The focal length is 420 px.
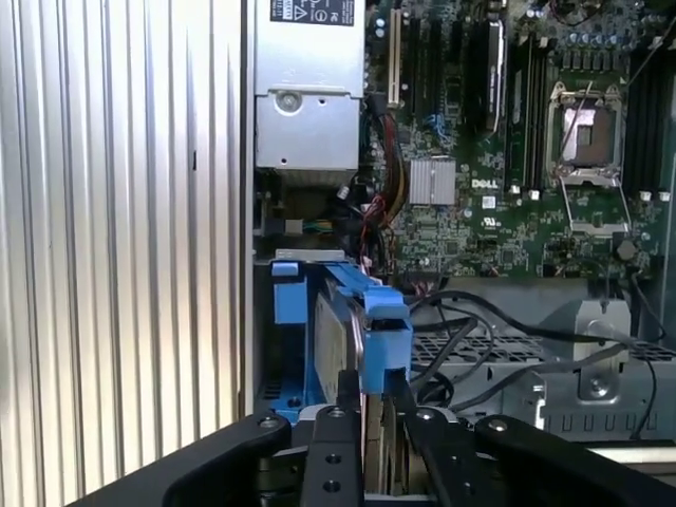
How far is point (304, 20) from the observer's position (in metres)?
0.25

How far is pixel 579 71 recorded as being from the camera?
1.346 feet

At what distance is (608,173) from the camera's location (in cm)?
41.8

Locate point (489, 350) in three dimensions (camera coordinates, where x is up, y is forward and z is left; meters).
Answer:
(-0.078, 0.358, -0.131)

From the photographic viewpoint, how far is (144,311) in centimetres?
41.2

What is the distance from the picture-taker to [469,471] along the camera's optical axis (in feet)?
0.26

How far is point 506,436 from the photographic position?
0.306 feet

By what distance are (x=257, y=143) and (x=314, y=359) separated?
15.0cm

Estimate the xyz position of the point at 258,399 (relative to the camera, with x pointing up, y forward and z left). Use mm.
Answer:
(-107, 317, 60)

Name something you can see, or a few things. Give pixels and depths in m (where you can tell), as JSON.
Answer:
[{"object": "perforated cage", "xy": [475, 354], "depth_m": 0.367}, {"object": "disk", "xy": [338, 329]}]

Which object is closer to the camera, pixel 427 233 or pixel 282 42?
pixel 282 42

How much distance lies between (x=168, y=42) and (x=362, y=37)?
0.784ft

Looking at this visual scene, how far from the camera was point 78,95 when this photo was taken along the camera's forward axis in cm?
39.2

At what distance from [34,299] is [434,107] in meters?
0.43

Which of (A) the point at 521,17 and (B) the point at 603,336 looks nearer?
(B) the point at 603,336

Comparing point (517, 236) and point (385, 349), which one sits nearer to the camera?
point (385, 349)

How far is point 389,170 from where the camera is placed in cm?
34.1

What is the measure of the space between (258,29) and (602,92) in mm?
353
